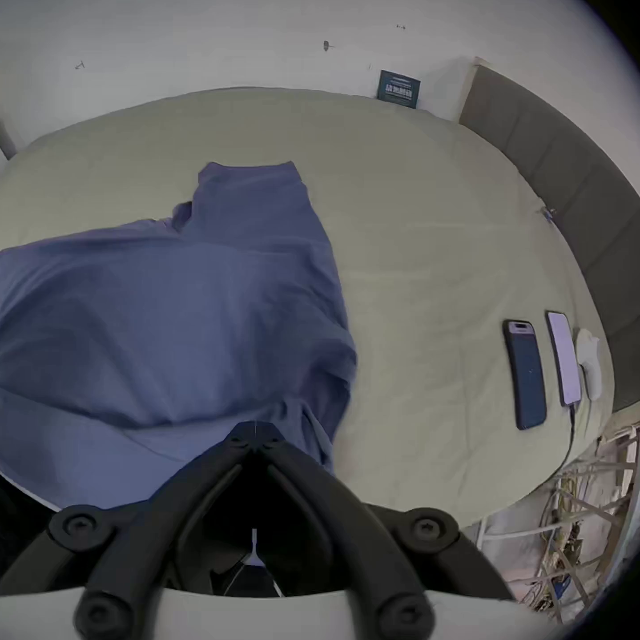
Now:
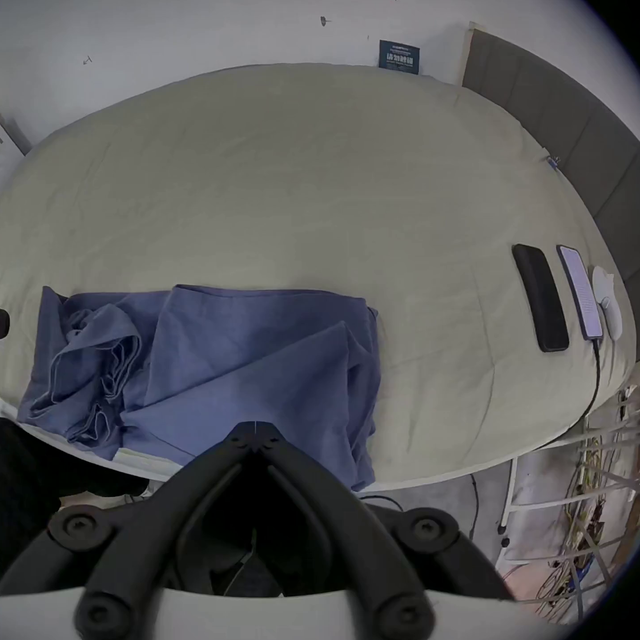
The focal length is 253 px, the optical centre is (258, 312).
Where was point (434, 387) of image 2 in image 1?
[410, 482]
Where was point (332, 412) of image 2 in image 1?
hidden
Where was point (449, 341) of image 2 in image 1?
[430, 437]
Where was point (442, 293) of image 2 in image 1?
[429, 388]
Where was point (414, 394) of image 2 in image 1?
[390, 489]
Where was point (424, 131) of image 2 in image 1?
[425, 185]
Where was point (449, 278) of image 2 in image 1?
[438, 370]
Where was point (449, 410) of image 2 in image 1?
[422, 499]
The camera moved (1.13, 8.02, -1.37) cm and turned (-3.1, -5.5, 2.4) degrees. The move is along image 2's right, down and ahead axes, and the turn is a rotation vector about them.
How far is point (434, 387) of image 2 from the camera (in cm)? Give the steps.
In image 1: (410, 482)
Lens distortion: too large to triangulate
Depth by eye ≈ 18.8 cm
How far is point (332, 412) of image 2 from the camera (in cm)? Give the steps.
In image 1: hidden, so can't triangulate
Depth by eye ≈ 14.5 cm
